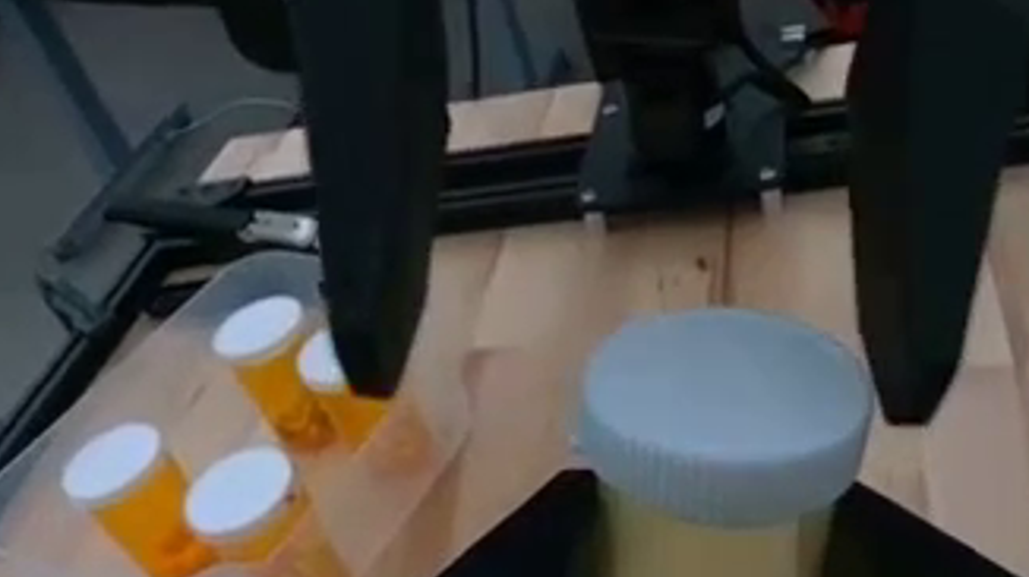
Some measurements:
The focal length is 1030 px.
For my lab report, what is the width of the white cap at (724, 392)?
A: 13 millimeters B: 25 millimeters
B
